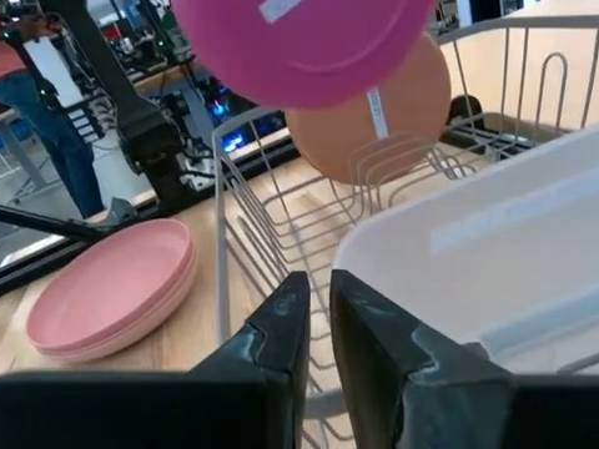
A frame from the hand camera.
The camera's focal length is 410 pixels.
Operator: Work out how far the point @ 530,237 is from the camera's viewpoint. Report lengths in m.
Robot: 0.169 meters.
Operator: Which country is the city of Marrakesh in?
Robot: Marrakesh is in Morocco.
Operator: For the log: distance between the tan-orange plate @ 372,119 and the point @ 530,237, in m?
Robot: 0.236 meters.
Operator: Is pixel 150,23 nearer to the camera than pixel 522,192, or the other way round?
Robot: Pixel 522,192.
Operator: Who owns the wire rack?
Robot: I can't tell from the photo who owns the wire rack.
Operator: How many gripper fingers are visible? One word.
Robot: Two
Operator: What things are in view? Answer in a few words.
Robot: Plates, a wire dish rack, a white container, gripper fingers
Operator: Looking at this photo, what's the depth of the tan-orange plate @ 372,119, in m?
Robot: 0.380 meters.
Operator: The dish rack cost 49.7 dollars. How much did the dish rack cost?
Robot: The dish rack cost 49.7 dollars.
